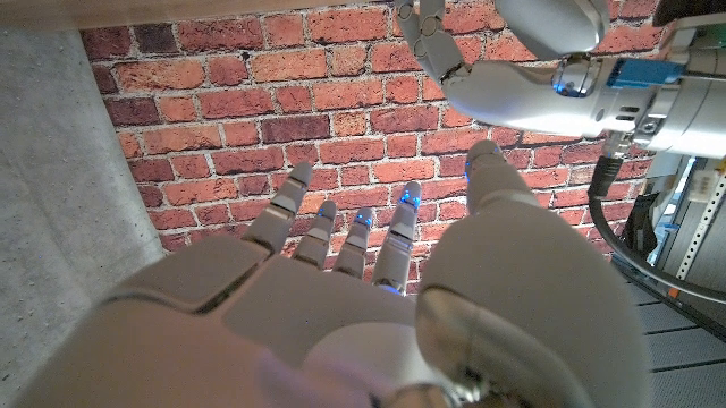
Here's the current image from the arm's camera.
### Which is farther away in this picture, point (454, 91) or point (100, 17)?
point (100, 17)

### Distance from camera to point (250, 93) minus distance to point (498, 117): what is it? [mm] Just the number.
446

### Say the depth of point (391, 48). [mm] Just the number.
613

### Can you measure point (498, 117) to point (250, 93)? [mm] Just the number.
628

